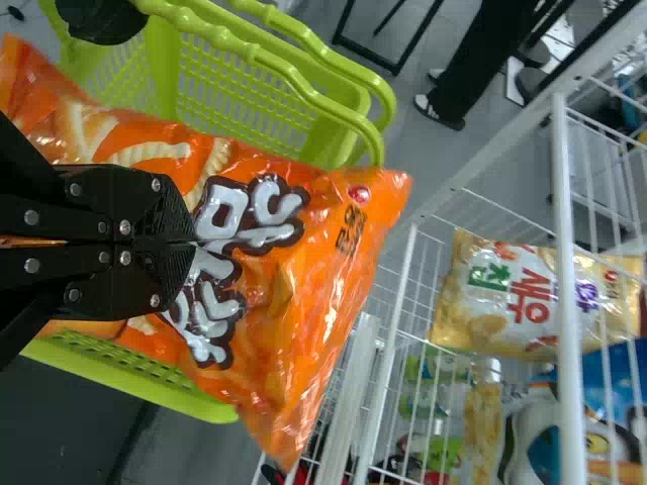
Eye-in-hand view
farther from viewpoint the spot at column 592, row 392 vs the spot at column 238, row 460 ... the spot at column 238, row 460
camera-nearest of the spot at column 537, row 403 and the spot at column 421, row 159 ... the spot at column 537, row 403
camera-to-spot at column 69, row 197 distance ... 4.1 in
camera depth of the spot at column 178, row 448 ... 37.3 in
